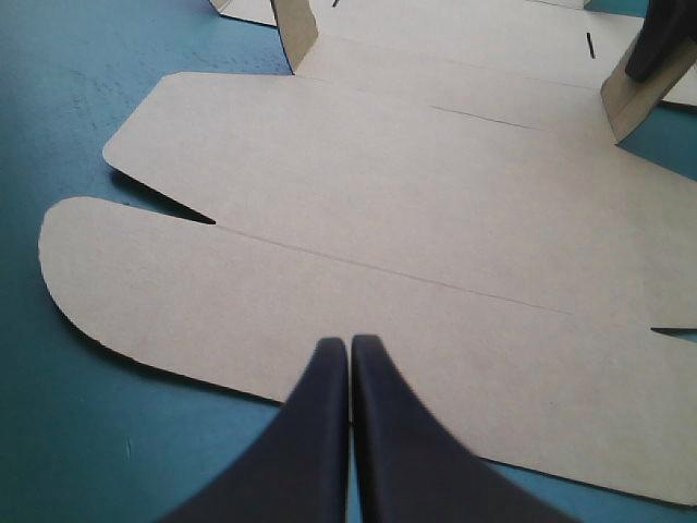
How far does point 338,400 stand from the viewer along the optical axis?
0.089 m

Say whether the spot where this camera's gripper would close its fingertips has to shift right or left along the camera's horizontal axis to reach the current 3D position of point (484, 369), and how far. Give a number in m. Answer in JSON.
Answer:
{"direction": "right", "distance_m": 0.076}

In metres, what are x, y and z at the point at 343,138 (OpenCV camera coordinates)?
(-0.001, -0.077, 0.434)

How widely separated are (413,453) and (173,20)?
0.557m

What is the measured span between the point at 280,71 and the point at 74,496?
37.5 centimetres

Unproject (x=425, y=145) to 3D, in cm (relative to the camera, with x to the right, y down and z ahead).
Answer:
(6.6, -7.3, 43.9)

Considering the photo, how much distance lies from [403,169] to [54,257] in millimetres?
245

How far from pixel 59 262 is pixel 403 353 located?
0.210 m

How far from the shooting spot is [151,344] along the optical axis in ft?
0.955

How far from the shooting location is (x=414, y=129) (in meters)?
0.453

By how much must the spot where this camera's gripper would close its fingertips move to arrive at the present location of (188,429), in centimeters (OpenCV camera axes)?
(-7.7, 6.3, 14.3)

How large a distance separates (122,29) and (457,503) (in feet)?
1.825

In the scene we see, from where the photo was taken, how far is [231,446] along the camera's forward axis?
260 millimetres

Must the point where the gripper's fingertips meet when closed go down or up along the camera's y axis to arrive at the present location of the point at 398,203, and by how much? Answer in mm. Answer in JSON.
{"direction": "up", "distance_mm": 54}

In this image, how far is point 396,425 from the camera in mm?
81

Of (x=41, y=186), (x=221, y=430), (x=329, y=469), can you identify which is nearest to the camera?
(x=329, y=469)

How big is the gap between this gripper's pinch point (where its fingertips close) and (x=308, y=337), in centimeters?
18.8

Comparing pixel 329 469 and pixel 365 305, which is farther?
pixel 365 305

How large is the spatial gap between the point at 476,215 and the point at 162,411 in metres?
0.242

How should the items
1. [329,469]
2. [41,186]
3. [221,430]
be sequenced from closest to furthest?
[329,469]
[221,430]
[41,186]

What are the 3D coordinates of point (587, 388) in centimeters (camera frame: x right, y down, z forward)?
(13.5, 8.5, 30.2)

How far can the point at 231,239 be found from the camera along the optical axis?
34.9cm

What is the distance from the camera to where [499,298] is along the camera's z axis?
13.33 inches

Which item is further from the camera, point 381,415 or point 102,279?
point 102,279

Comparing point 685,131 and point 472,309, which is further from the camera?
point 685,131

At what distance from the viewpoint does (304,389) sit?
0.092 metres

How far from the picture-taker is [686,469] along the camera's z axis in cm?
27.6
